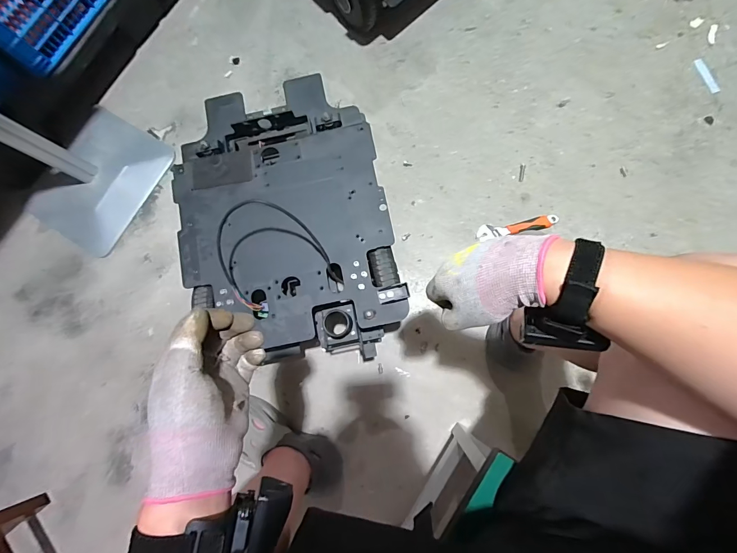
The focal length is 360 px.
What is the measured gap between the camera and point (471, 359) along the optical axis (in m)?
0.814

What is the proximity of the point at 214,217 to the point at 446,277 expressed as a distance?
564 mm

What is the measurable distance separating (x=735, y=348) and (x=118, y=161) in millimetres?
1225

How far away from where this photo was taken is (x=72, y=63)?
901mm

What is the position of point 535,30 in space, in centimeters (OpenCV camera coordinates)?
(42.2, -62.3, 91.3)

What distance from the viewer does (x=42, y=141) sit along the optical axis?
2.689 feet

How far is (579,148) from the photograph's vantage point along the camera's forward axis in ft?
2.820

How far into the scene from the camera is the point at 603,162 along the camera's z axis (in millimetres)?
852

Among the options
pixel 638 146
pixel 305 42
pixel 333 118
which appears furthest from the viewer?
pixel 305 42

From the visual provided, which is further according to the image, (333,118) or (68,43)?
(68,43)

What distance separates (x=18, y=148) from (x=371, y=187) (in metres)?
0.785

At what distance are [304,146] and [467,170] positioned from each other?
0.396 m

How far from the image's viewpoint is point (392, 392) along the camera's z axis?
2.659ft

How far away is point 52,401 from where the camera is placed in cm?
82.7

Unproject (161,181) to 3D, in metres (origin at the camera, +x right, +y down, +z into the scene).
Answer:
(-0.545, -0.249, 0.952)

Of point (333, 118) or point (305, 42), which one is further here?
point (305, 42)

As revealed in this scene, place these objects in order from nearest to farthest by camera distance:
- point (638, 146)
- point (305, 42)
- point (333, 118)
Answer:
1. point (333, 118)
2. point (638, 146)
3. point (305, 42)

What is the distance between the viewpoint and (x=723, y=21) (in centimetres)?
86.5

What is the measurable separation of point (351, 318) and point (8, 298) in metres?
0.959

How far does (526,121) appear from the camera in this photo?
0.883m

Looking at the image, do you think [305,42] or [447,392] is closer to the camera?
[447,392]

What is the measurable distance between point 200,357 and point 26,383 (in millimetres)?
1088

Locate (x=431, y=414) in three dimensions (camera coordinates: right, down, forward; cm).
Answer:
(13.9, 30.6, 80.1)
